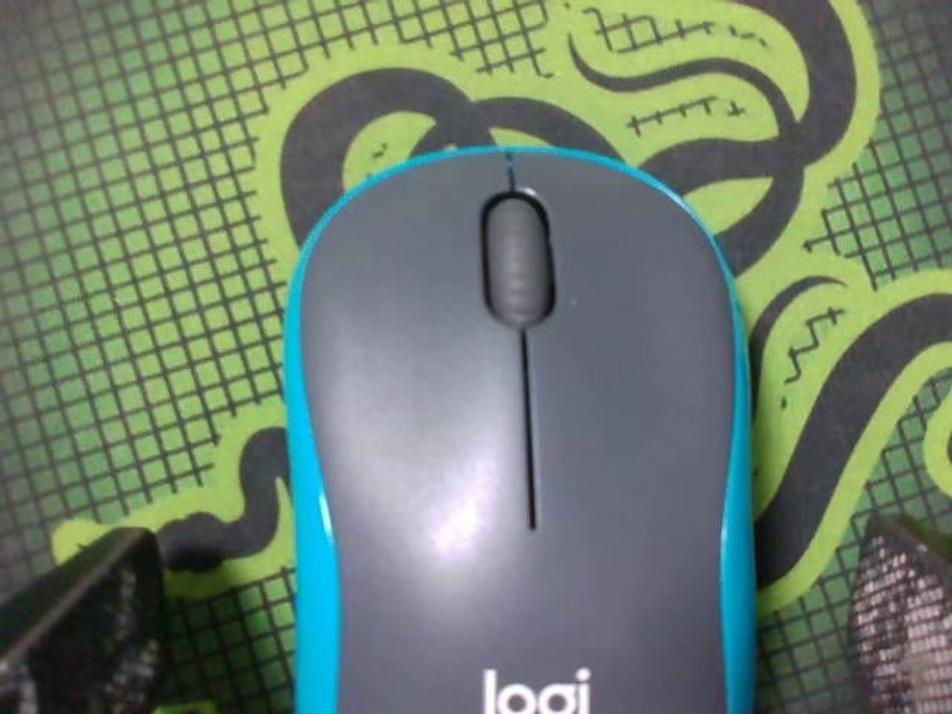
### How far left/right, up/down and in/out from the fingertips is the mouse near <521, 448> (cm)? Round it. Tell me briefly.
0 centimetres to the right, 3 centimetres up and 1 centimetre back, gripper frame.

